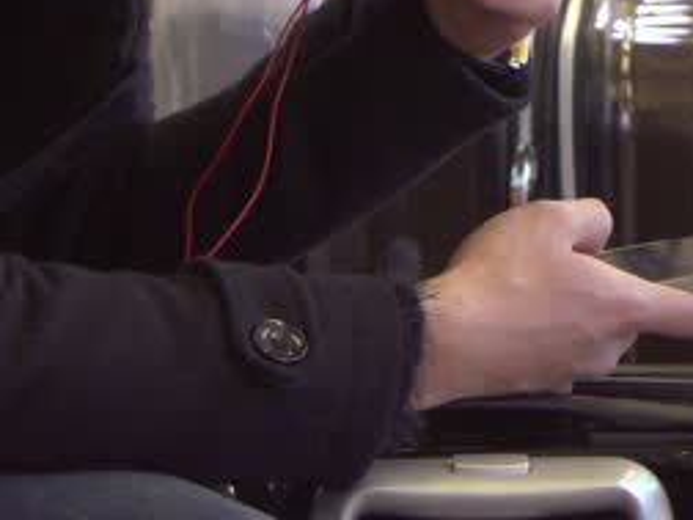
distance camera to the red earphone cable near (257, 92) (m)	2.3
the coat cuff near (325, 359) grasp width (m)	0.1
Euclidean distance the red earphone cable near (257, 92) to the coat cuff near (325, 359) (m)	0.4
